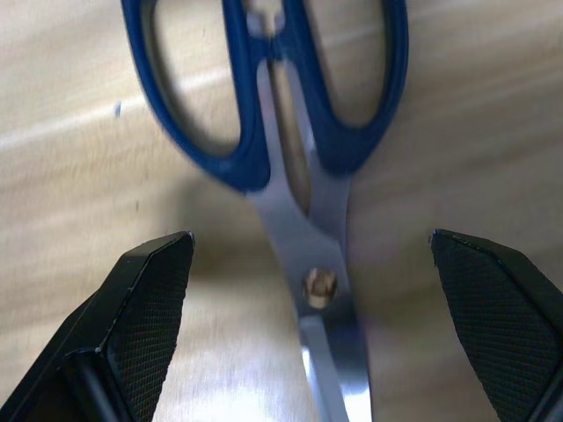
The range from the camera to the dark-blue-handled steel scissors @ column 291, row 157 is 11.2 centimeters.
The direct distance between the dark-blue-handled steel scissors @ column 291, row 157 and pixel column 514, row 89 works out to 7.6 centimeters.
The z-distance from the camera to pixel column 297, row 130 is 11.2 centimeters.
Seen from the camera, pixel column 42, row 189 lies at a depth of 12.3 centimeters.
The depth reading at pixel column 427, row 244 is 10.8 centimeters.
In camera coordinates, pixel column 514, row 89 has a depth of 11.1 centimeters.
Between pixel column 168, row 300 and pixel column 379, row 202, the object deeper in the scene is pixel column 379, row 202.
